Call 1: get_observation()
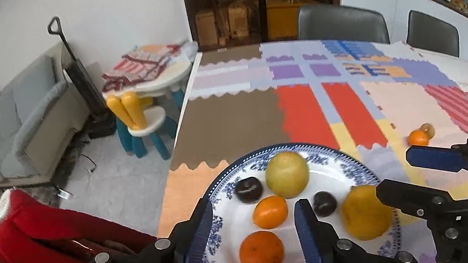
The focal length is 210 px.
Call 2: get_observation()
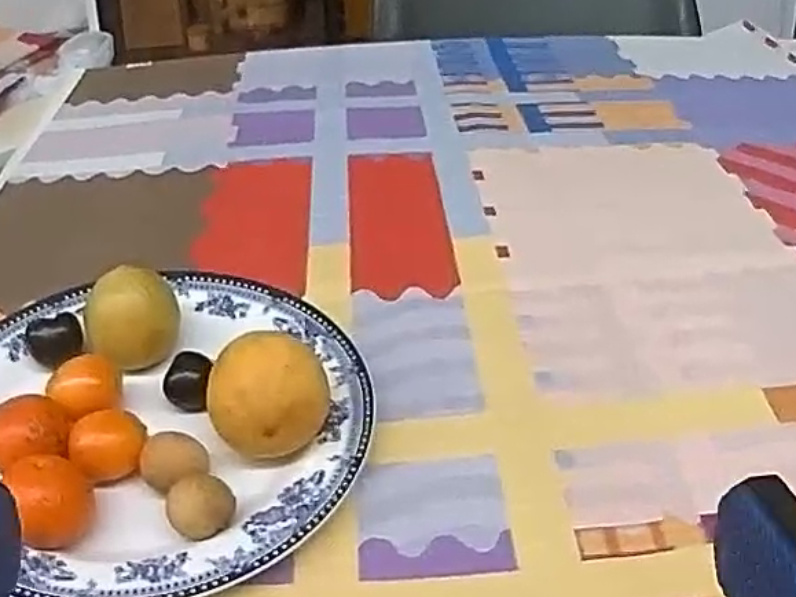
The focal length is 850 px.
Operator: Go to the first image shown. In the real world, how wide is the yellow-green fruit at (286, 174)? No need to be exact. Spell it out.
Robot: Five centimetres.
